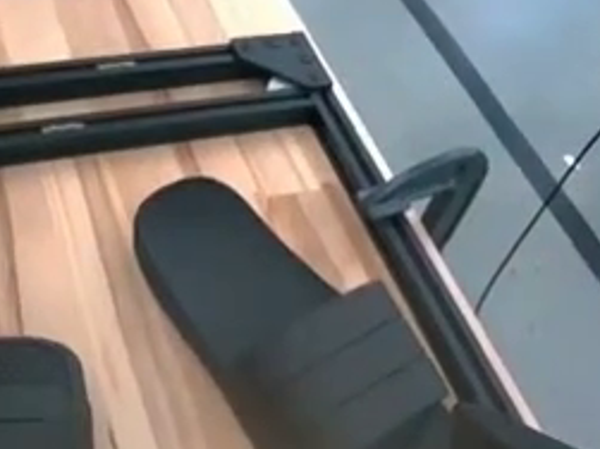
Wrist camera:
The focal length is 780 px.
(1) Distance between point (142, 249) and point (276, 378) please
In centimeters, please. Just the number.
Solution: 12.3
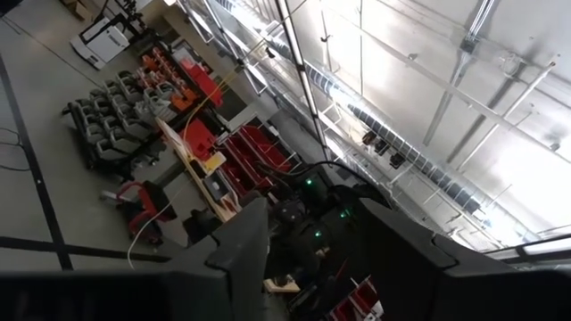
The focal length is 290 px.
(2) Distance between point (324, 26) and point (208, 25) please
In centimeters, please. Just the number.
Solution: 245.4
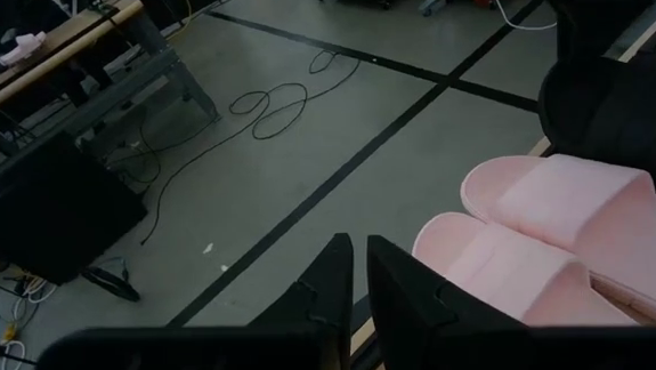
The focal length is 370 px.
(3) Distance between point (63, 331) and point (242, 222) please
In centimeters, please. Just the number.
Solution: 100.4
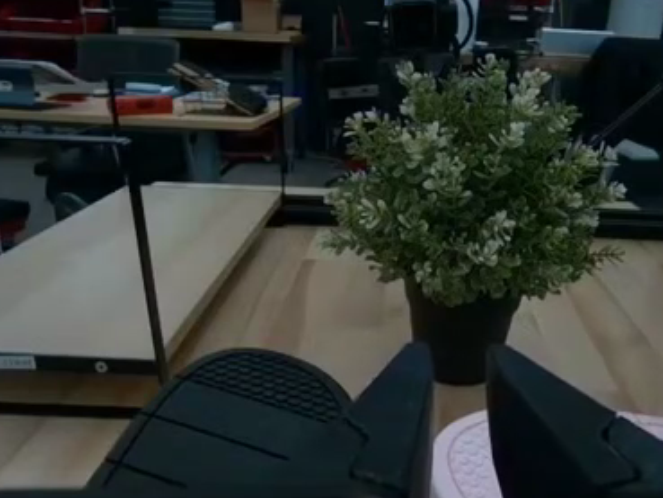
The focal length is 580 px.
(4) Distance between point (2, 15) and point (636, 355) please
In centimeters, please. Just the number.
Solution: 436.2
